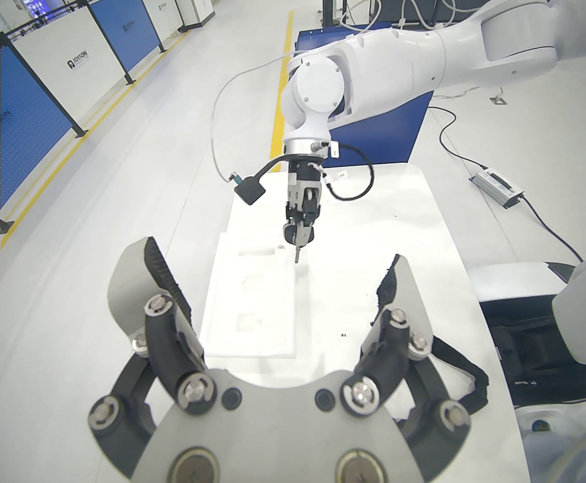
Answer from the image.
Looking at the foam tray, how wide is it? about 20 cm
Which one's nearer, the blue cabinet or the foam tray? the foam tray
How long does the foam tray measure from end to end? about 28 cm
